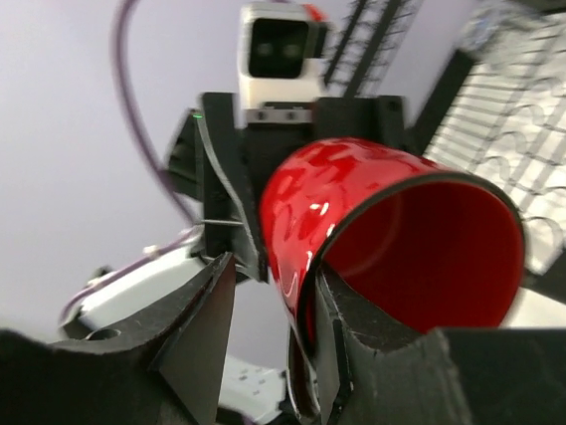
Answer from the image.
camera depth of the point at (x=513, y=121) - 49.3 cm
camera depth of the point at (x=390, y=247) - 19.0 cm
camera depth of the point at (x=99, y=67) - 69.3 cm
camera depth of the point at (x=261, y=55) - 25.5 cm
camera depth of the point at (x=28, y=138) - 72.7 cm
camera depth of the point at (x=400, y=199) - 18.7 cm
